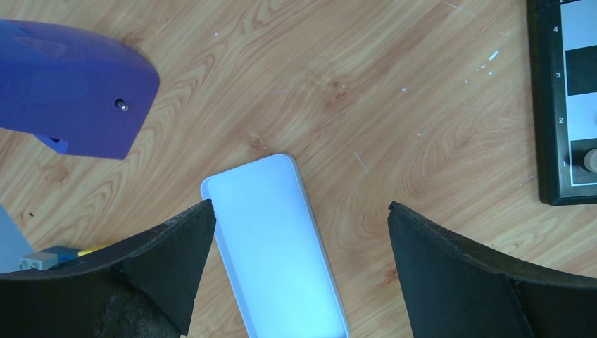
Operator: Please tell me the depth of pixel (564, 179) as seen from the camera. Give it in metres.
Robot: Around 0.217 m.
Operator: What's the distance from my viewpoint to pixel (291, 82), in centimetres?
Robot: Depth: 27.8 cm.
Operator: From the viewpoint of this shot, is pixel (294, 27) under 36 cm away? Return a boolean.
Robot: true
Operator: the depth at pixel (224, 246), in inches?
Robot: It's about 12.2 in away.
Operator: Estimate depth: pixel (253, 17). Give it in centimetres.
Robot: Pixel (253, 17) sits about 28.1 cm away.
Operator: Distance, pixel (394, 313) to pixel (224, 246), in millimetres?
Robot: I get 174 mm.
